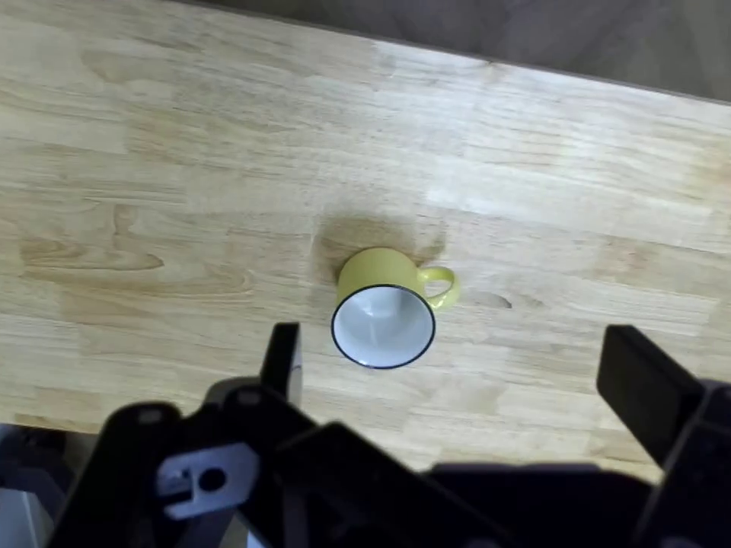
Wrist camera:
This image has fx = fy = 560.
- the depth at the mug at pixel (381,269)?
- About 520 mm.
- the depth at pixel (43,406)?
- About 672 mm.
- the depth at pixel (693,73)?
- About 1179 mm.
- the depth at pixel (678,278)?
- About 598 mm.
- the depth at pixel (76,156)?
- About 515 mm.
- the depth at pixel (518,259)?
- About 582 mm.
